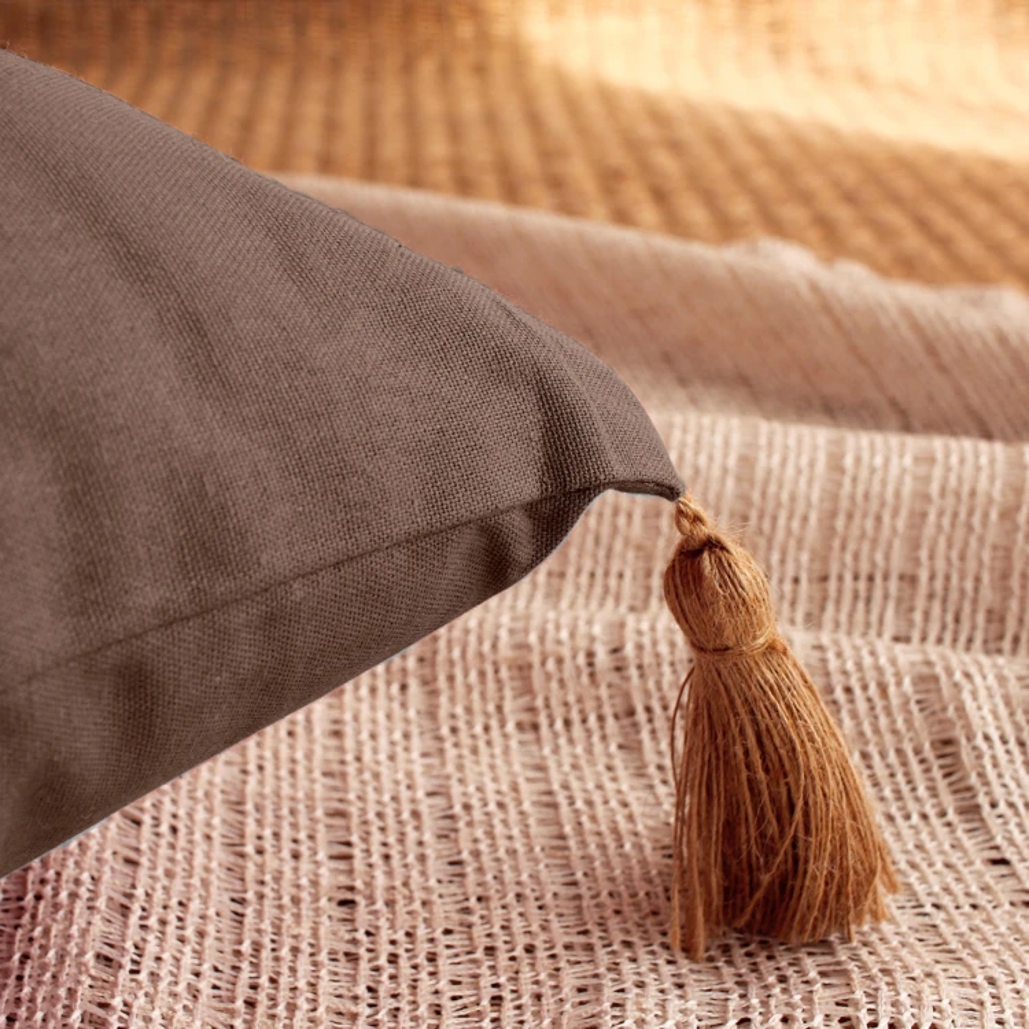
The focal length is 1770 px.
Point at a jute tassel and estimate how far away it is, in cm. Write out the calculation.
Pixel: (759, 770)
Endpoints: (689, 498), (800, 939)
Size in pixels = sqrt((800 - 689)**2 + (939 - 498)**2) = 455 px
Actual size ~ 8.5 cm
Depth = focal length * actual size / size in pixels = 1770 * 8.5 / 455 = 33.1 cm
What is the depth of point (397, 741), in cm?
39.9
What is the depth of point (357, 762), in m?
0.393
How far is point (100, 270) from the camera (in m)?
0.281
